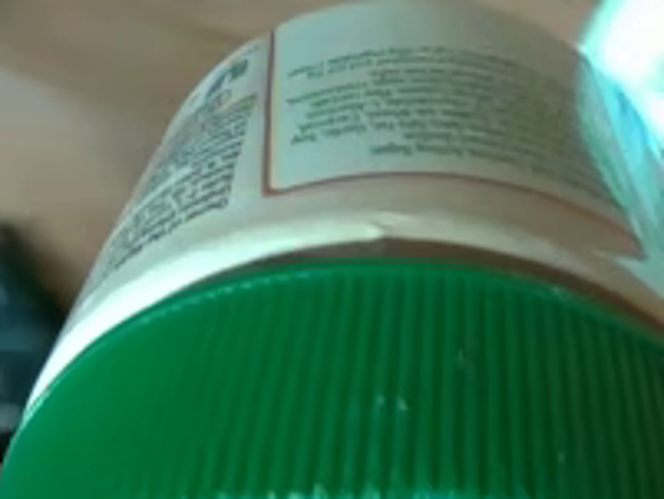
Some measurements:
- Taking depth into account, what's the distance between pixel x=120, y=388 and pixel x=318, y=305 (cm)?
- Close to 1.4 cm.
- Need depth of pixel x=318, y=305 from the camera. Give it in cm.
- I'd estimate 7.3 cm.
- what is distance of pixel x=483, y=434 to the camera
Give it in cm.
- It's about 6.3 cm away.
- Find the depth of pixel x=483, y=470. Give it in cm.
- The depth is 6.1 cm.
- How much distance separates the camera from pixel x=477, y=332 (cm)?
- About 7.0 cm.
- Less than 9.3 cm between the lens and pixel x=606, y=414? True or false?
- true
